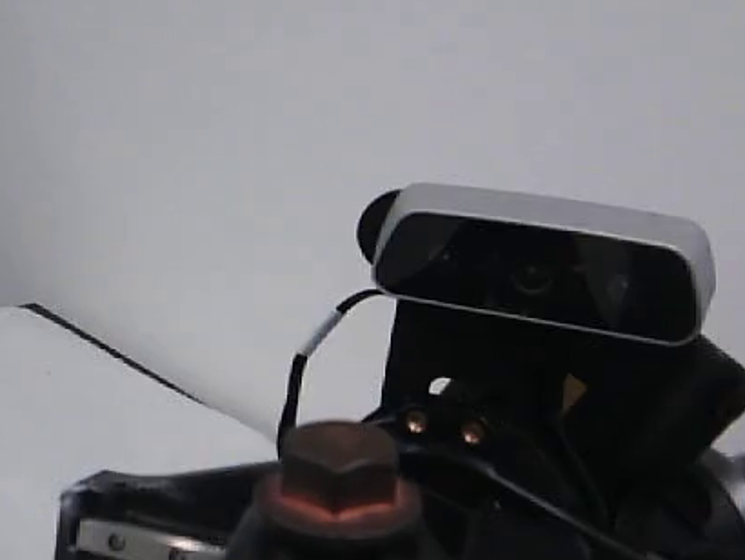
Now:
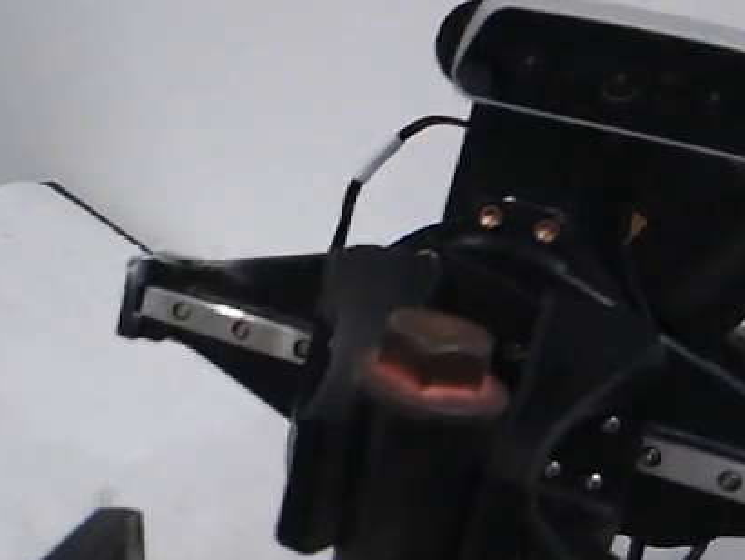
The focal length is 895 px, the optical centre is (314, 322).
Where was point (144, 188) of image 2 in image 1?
[120, 302]
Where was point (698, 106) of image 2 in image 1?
moved
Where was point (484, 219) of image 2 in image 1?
moved
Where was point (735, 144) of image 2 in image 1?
moved
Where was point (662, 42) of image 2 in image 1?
moved
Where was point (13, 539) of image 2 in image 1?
out of view
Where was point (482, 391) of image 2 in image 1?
moved
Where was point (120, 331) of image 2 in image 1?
moved
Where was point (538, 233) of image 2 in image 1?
moved
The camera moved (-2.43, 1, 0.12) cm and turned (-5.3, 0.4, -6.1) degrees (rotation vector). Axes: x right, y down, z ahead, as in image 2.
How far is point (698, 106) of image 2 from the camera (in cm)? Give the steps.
In image 1: it moved, so can't triangulate
Estimated depth ≈ 18.5 cm
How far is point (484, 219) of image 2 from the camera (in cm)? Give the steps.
In image 1: it moved, so can't triangulate
Estimated depth ≈ 19.7 cm
